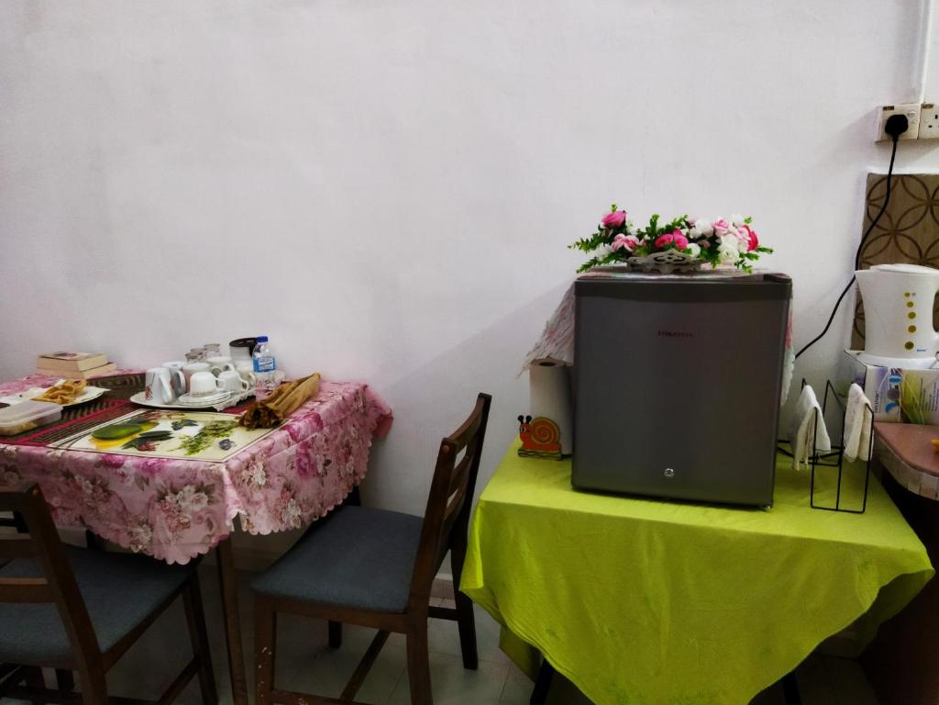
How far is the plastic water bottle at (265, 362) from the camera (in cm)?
190.6
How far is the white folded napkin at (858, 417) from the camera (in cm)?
118.8
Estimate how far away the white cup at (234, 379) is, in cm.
180.7
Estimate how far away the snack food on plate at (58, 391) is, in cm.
178.6
